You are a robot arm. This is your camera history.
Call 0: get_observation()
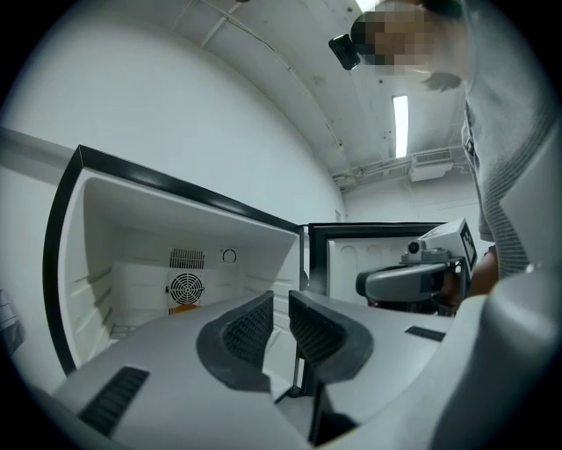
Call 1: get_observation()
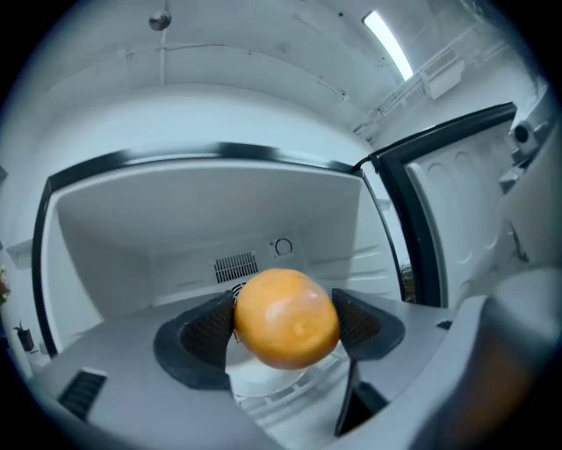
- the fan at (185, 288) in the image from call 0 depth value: 27 cm.
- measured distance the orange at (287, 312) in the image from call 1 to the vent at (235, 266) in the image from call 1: 23 cm.
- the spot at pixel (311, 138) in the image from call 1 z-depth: 128 cm.
